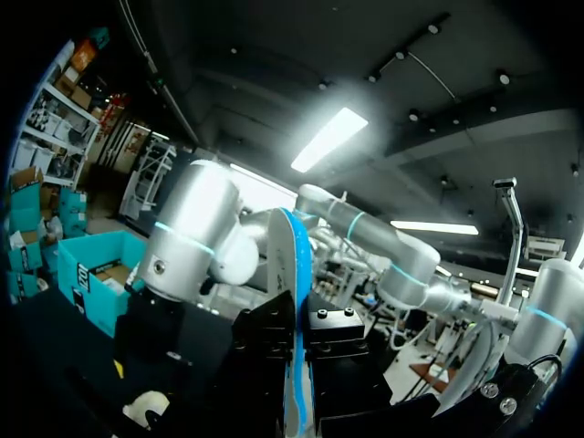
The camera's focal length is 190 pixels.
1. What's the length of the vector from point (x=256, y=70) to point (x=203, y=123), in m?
2.23 metres
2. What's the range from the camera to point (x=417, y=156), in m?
2.05 metres
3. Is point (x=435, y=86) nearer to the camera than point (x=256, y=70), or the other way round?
Point (x=435, y=86)
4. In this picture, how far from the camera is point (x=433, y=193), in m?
2.88 metres
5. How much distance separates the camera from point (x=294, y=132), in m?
3.09 metres
